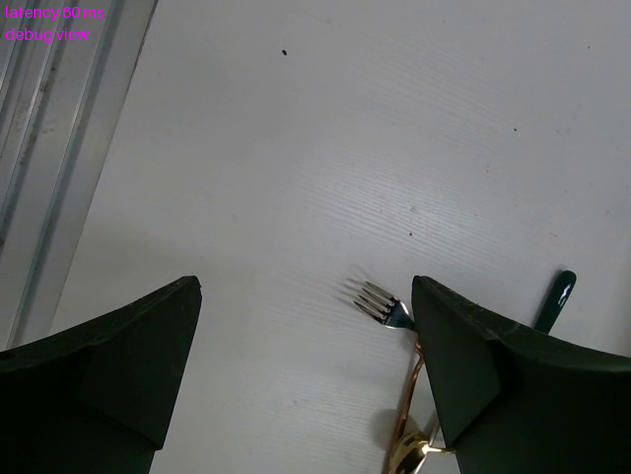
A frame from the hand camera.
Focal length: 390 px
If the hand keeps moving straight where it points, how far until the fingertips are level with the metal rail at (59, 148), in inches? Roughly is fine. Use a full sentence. Along the gripper's pointing direction, the metal rail at (59, 148) lies ahead of the fingertips by 6 inches.
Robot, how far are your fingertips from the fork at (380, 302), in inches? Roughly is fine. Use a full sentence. The fork at (380, 302) is located 8 inches from the end effector's fingertips.
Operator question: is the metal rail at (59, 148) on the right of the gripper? No
